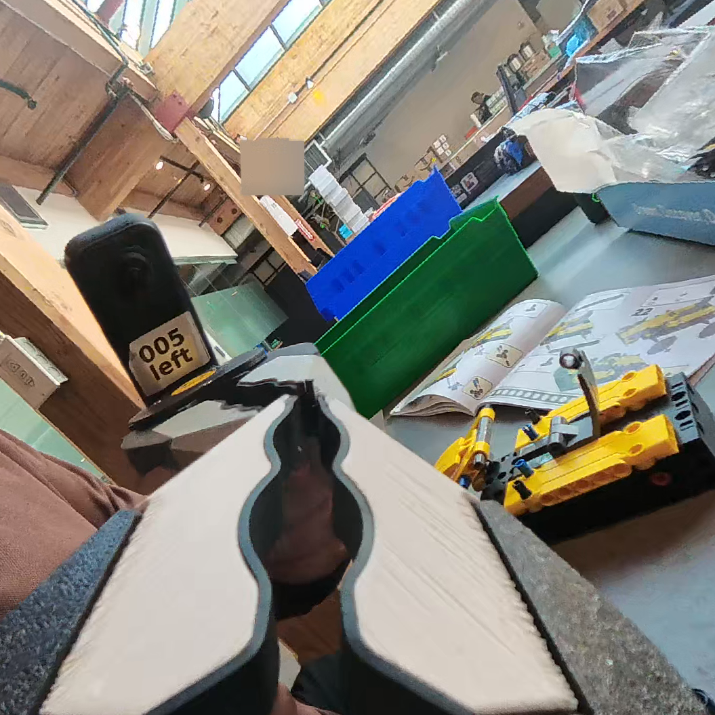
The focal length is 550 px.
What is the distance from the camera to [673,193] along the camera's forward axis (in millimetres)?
415

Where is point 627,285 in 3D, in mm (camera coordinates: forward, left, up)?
(466, -209, 48)

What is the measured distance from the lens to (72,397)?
96.7 cm

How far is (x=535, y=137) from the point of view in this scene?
48.3 cm

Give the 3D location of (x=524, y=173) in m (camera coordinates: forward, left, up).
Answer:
(0.959, -0.257, 0.272)

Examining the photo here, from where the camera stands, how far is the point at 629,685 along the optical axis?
0.064m

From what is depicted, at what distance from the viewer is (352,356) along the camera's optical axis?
664 millimetres

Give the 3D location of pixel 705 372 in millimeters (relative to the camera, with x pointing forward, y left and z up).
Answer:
(297, -175, -12)

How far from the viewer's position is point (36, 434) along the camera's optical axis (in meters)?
3.080

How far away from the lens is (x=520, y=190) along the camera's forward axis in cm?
84.8

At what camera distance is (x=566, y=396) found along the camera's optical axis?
1.215 feet

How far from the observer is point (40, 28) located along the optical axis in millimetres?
4102
